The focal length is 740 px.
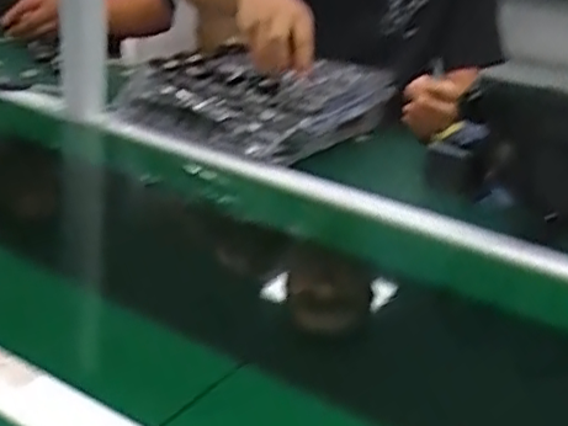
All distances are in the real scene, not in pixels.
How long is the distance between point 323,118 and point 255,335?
72.8 cm

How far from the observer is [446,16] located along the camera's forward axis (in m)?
1.279

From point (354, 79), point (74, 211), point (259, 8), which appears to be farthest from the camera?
point (74, 211)

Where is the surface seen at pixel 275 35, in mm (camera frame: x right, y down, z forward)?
(-10, -196, 813)

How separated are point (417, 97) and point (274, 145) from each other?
0.920ft

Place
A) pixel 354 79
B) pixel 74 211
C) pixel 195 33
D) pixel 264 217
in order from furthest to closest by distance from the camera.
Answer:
pixel 195 33
pixel 74 211
pixel 354 79
pixel 264 217

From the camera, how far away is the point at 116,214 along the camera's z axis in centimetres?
117.0

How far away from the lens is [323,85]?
958 mm

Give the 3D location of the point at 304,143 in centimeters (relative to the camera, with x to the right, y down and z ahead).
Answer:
(2.6, -8.5, 90.2)

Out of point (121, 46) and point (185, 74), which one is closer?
point (185, 74)

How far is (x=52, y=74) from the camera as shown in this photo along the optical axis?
119.4 cm

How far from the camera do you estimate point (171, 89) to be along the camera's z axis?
0.934 meters

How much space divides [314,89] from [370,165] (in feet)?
0.509

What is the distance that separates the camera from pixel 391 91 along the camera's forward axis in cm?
103.4

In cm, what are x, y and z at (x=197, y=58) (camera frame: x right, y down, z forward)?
(-11.5, -20.6, 97.9)

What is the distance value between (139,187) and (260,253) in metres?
0.231

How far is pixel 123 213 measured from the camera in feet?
3.746

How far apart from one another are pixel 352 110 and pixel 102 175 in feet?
1.266

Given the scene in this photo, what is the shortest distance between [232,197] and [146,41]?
696 millimetres

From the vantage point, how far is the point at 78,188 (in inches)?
45.93

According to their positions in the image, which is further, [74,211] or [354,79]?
[74,211]

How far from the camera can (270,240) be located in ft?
3.027

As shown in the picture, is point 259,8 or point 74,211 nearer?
point 259,8
